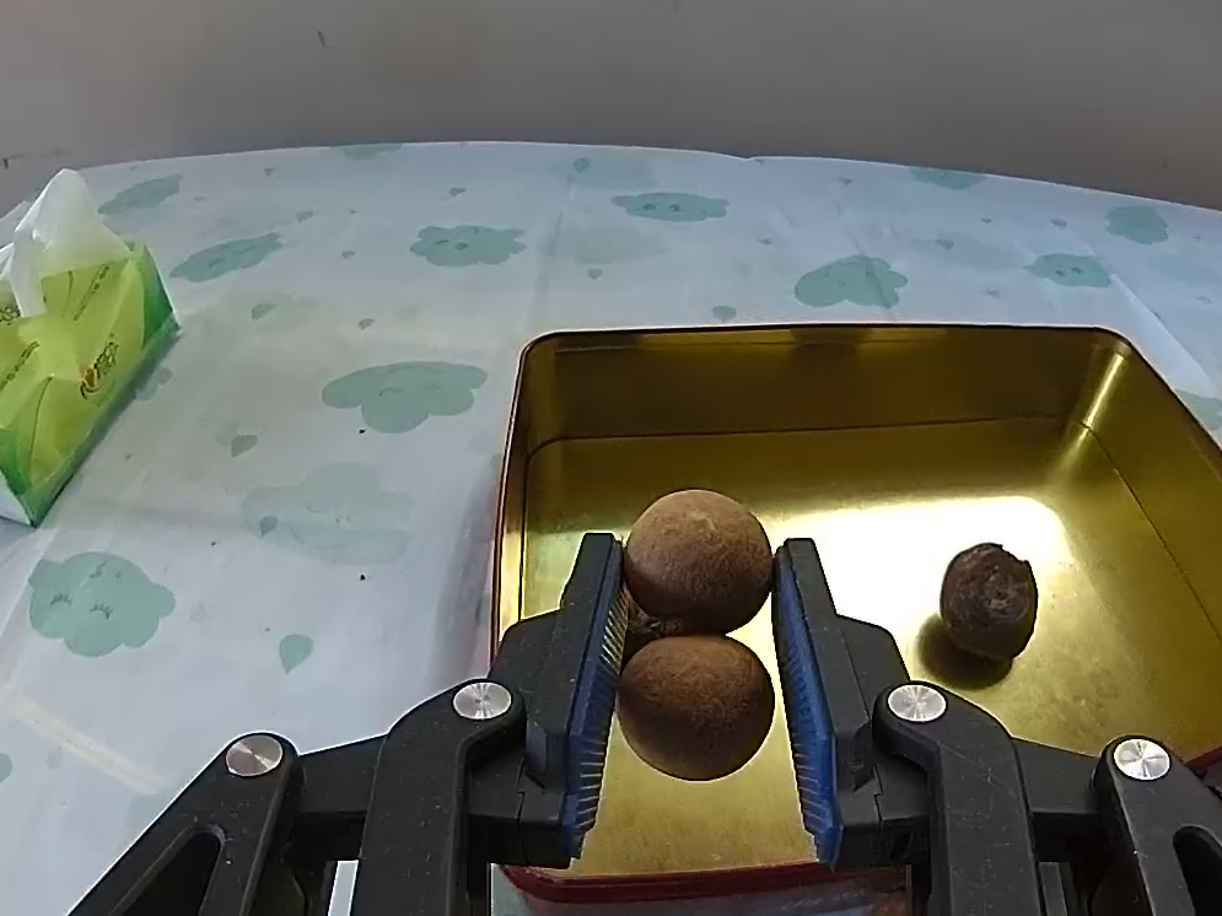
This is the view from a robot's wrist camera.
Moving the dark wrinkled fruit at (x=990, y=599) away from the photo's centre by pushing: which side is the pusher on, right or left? left
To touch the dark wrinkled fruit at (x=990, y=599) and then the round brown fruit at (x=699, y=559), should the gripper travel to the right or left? left
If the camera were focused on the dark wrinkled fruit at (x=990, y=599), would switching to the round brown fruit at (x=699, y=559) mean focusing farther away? no
